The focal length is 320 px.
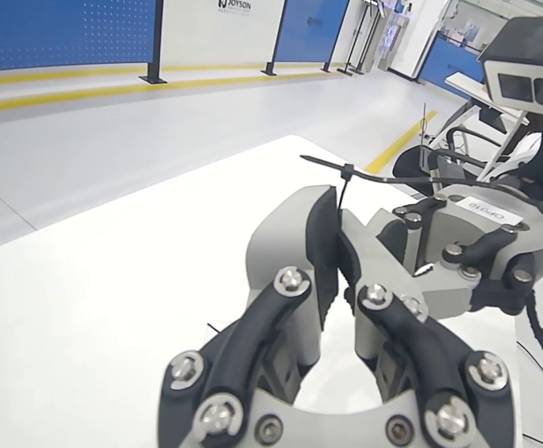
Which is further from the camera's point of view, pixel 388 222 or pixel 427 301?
pixel 388 222

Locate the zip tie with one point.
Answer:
[346,171]

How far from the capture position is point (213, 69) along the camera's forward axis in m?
2.747

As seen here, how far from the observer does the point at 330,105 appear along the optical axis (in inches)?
123.71

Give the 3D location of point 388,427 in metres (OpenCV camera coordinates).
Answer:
(0.021, 0.038, 0.056)

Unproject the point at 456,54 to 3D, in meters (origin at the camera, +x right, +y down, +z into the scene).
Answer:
(2.938, -2.750, 4.430)

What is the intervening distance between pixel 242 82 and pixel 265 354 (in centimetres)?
315.5

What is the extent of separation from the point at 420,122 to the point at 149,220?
12.262ft

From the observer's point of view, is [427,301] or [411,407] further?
[427,301]

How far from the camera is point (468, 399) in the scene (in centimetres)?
6.2

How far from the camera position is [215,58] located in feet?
8.833

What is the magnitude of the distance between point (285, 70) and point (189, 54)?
1.445 m

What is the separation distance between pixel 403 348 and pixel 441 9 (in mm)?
5507

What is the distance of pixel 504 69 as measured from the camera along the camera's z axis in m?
0.126

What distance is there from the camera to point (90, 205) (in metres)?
1.341

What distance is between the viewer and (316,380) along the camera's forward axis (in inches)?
12.86

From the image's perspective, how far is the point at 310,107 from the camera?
2.903 metres

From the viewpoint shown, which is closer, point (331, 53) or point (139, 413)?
point (139, 413)
